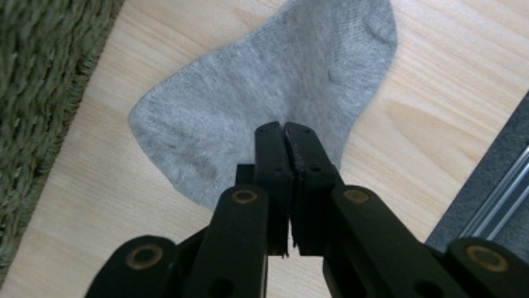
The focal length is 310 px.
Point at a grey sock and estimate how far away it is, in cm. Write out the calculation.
Pixel: (299, 72)
Edge pixels: (171, 181), (391, 21)
Apparent size = sqrt((391 - 171)^2 + (181 - 21)^2) = 272 px
Actual size ≈ 13.4 cm
Distance from the camera = focal length * actual size / apparent size = 310 * 13.4 / 272 = 15.3 cm
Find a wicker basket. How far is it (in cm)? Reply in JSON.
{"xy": [44, 4], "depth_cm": 9.3}
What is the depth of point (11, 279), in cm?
17.1
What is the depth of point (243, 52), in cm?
13.7
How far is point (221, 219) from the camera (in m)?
0.07
